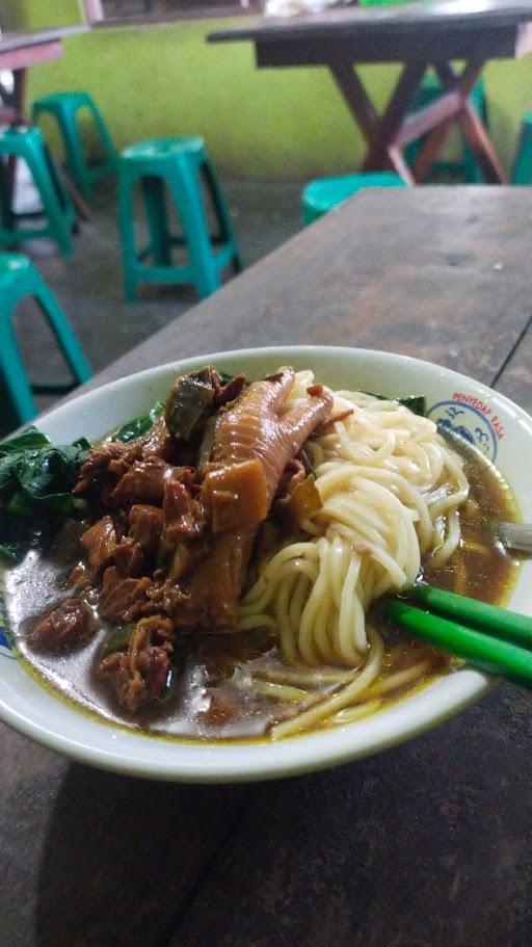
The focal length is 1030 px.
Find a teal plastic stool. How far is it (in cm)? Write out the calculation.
Pixel: (189, 208)
Edges: (158, 141), (202, 297)
Size in the image = sqrt((202 - 158)^2 + (297 - 141)^2) = 162 px
Physical size: about 45.2 cm
Distance = focal length * physical size / size in the image = 1030 * 45.2 / 162 = 287.4 cm
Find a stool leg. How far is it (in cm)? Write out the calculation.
Pixel: (196, 233)
Edges: (182, 166), (209, 295)
Size in the image = sqrt((209 - 182)^2 + (295 - 166)^2) = 132 px
Physical size: about 36.0 cm
Distance = focal length * physical size / size in the image = 1030 * 36.0 / 132 = 280.9 cm
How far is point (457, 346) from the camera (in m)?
1.465
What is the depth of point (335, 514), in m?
1.118
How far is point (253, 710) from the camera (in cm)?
102.5
